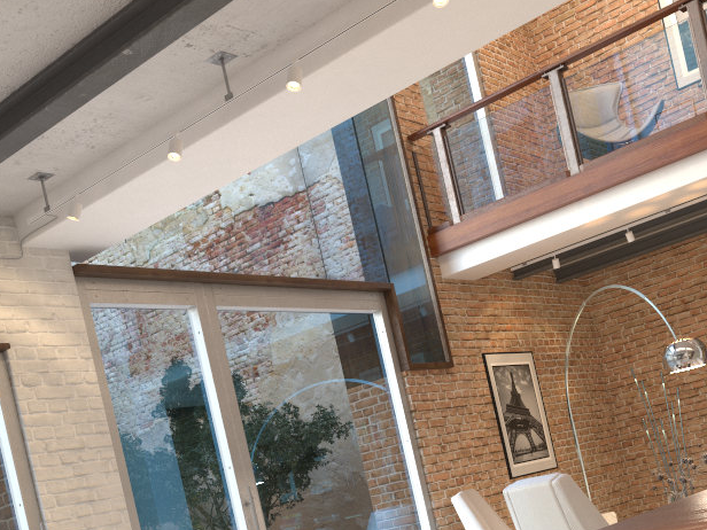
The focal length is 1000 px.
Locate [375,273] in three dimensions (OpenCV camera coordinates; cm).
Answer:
(18, 8, 845)

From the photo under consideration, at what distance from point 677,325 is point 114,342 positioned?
21.6 feet

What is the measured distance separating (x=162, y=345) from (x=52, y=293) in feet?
2.78

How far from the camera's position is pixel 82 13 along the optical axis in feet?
13.2

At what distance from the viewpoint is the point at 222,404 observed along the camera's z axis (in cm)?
657

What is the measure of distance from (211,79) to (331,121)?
1.95 ft

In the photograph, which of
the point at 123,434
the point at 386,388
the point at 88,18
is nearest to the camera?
the point at 88,18

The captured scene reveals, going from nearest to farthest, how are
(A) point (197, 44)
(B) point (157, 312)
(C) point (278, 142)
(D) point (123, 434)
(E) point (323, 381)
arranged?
(A) point (197, 44)
(C) point (278, 142)
(D) point (123, 434)
(B) point (157, 312)
(E) point (323, 381)

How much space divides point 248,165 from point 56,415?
5.65 feet

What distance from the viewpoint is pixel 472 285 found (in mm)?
9412

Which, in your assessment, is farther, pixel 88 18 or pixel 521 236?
pixel 521 236

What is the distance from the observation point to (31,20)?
401cm

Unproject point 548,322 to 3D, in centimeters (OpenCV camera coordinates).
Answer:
(200, 58, 1036)

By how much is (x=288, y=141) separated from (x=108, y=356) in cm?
186

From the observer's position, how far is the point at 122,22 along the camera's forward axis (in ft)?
13.5

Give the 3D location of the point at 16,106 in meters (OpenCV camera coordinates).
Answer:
(-1.41, -0.64, 4.55)

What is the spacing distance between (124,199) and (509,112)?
4183 millimetres

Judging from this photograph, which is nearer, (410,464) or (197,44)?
(197,44)

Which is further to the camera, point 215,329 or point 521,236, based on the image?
point 521,236

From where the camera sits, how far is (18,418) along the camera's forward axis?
213 inches

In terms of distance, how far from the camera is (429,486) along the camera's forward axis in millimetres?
7963

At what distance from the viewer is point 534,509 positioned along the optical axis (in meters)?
5.09

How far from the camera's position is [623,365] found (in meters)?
10.9
